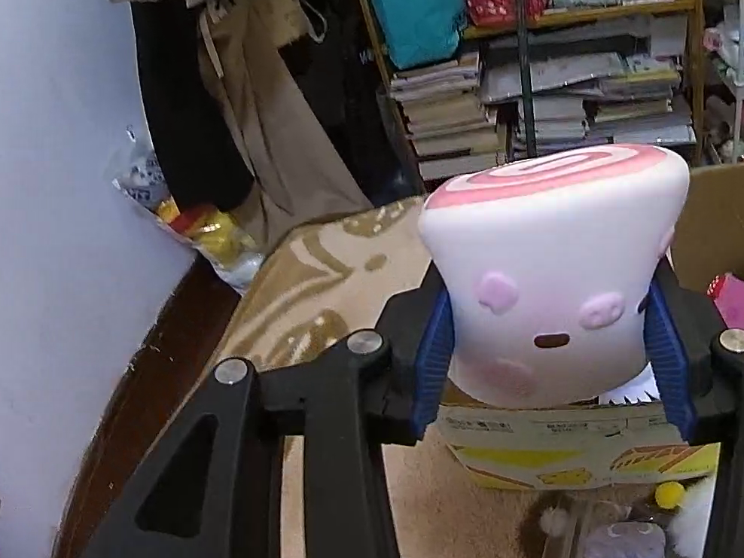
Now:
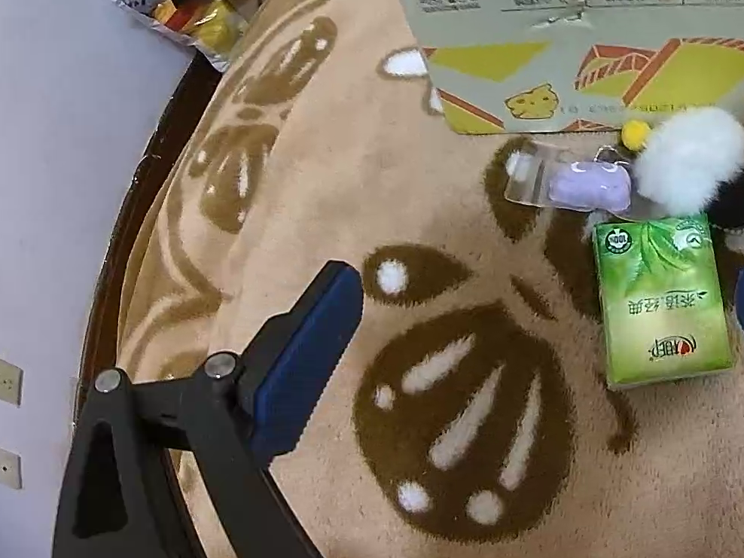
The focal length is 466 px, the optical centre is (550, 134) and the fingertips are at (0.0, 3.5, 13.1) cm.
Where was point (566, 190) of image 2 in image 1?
[601, 556]
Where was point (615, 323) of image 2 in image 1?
out of view
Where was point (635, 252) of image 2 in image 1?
out of view
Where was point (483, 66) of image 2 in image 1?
[514, 459]
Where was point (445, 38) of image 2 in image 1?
[475, 443]
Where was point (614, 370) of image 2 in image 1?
out of view
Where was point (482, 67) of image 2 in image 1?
[513, 459]
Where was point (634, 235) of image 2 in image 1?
out of view
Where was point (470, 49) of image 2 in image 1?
[501, 450]
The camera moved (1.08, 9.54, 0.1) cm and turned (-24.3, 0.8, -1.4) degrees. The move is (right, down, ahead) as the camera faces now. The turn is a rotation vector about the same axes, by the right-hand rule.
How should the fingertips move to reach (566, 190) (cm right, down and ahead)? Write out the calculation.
In image 1: (601, 556)
Lens distortion: too large to triangulate
Depth ≈ 22.3 cm
Right of the camera = (x - centre x) × depth / focal length = (566 - 550) × 22.3 / 466 = 0.8 cm
Down from the camera = (y - centre y) × depth / focal length = (190 - 134) × 22.3 / 466 = 2.7 cm
Offset = (right, down, depth) - fingertips = (0.8, 2.7, 22.3) - (0.0, 3.5, 13.1) = (0.8, -0.8, 9.2) cm
Between the fingers? no
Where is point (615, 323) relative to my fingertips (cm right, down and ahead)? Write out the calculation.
In image 1: out of view, so can't triangulate
Depth ≈ 18.1 cm
Right of the camera ≈ 2.7 cm
Down from the camera ≈ 7.9 cm
Offset = (right, down, depth) - fingertips = (2.7, 7.9, 18.1) - (0.0, 3.5, 13.1) = (2.7, 4.4, 5.0) cm
Between the fingers? no
